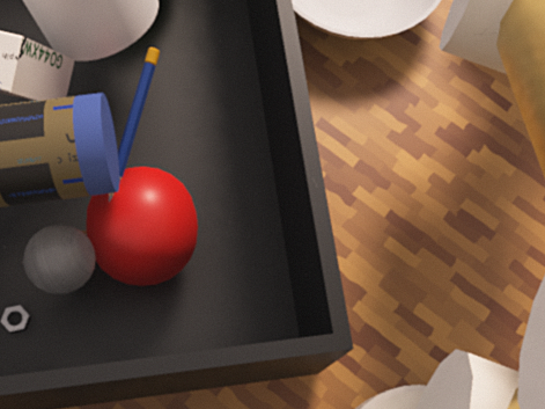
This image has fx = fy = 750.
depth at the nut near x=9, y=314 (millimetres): 496
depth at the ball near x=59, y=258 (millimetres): 440
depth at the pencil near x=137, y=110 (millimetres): 461
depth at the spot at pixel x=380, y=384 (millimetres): 515
